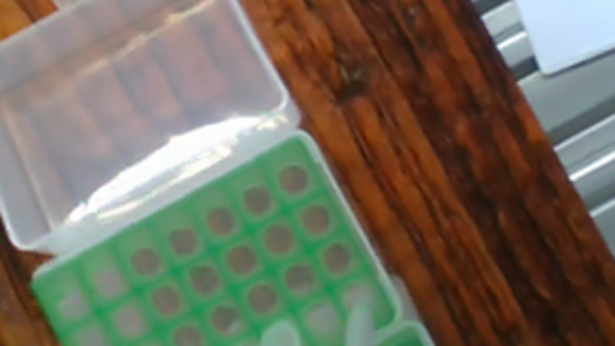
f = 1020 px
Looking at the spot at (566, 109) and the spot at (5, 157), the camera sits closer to the spot at (5, 157).
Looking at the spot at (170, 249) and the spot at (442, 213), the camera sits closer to the spot at (170, 249).
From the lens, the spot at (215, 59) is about 536 millimeters away.
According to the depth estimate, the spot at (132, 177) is 535 millimeters from the camera.
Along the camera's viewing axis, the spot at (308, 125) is 538 millimeters out.
